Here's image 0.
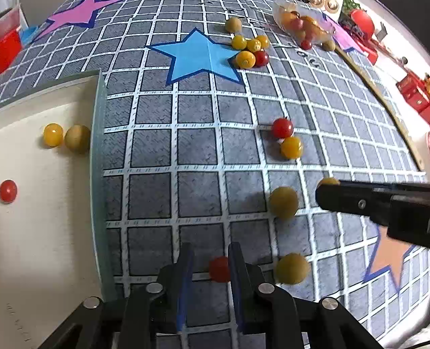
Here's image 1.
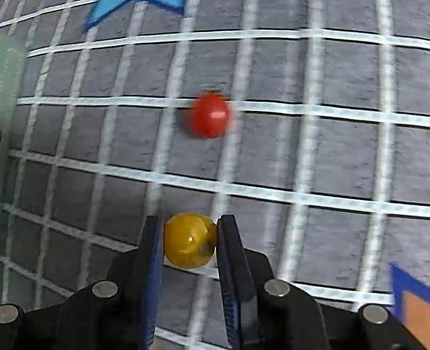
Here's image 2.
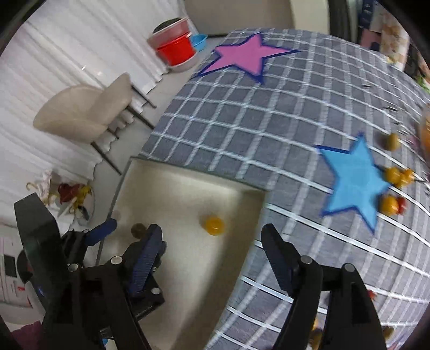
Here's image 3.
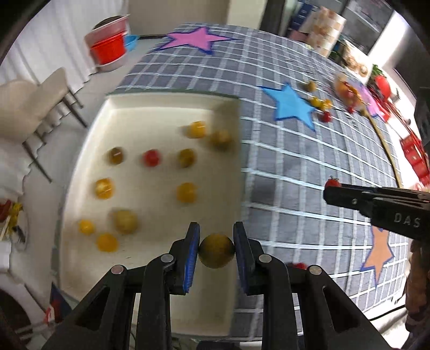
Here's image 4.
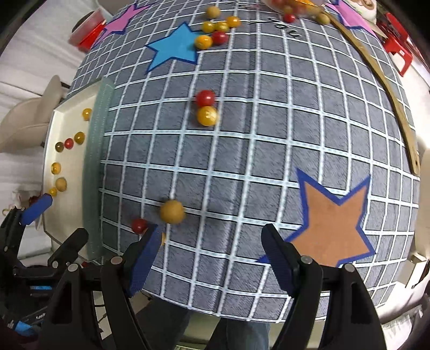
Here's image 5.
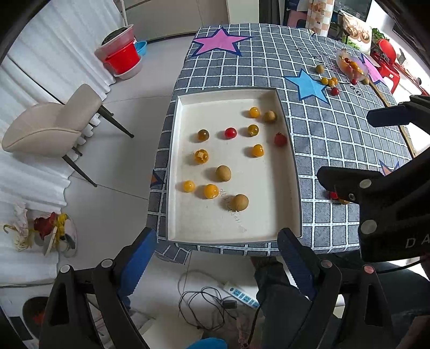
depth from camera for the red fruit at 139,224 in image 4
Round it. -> ~7 inches
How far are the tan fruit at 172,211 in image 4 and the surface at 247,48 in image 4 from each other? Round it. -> ~9 inches
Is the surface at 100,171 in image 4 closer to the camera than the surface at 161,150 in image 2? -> yes
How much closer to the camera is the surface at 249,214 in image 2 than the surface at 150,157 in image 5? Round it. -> 31 inches
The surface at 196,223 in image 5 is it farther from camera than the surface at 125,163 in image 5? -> no
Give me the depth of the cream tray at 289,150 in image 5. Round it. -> ~10 inches
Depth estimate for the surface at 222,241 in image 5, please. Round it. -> ~10 inches
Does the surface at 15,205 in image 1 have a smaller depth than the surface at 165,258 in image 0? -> no
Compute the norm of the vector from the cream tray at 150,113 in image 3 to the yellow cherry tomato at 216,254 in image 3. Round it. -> ~9 inches
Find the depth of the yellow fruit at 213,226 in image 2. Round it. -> ~7 inches
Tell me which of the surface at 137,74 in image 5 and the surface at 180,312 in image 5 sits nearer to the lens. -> the surface at 180,312 in image 5
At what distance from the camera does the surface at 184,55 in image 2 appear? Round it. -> ~45 inches
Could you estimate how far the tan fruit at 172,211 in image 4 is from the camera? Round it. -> ~6 inches
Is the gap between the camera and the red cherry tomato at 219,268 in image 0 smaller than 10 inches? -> yes
